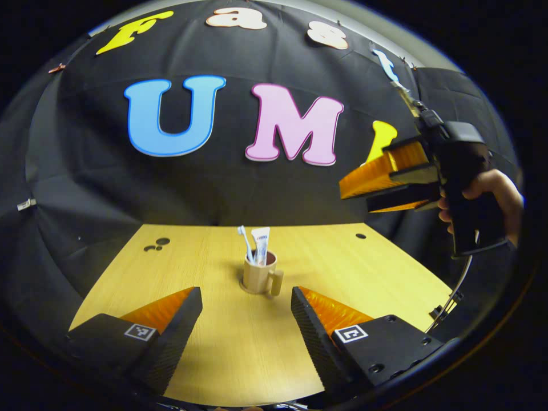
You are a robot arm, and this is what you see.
Q: Which one is closer up, point (146,254) or point (163,338)?
A: Point (163,338).
Q: How distant is point (146,254) from point (93,220)?
A: 30 cm.
Q: Report the depth value at point (350,228).
A: 84 cm.
Q: How far is point (277,152) from where the picture was taken?
A: 60 cm.
Q: How much farther away does point (299,190) sit than point (335,285)?
A: 23 cm.
Q: From the viewpoint of this shot, is point (93,220) under 90 cm away?
A: Yep.
